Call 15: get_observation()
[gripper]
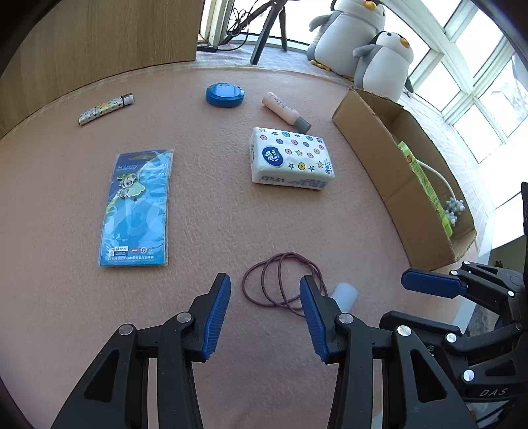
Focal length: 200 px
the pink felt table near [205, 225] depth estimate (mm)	155
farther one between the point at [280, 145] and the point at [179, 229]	point at [280, 145]
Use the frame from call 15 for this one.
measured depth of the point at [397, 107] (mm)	266
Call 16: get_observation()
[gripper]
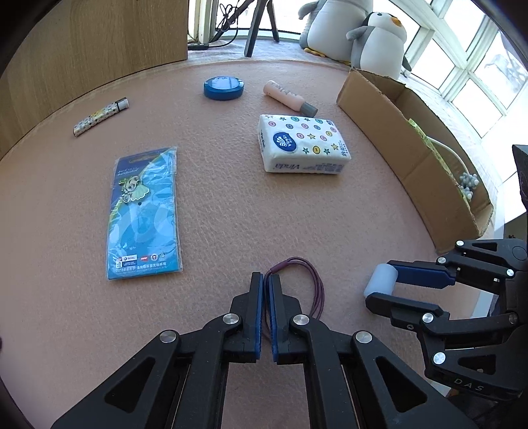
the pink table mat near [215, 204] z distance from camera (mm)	148
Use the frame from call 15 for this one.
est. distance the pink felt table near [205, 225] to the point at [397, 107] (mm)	378
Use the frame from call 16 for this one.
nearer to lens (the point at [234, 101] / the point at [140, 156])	point at [140, 156]
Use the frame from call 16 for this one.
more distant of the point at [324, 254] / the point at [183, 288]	point at [324, 254]
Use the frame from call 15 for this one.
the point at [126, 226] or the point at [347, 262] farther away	point at [347, 262]
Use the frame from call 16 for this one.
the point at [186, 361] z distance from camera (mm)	60
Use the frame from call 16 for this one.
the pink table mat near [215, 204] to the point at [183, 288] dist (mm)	65
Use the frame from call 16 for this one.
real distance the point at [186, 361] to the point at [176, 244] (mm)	81
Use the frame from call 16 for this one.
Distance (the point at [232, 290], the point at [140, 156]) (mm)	138
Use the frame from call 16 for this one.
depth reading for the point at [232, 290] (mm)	125
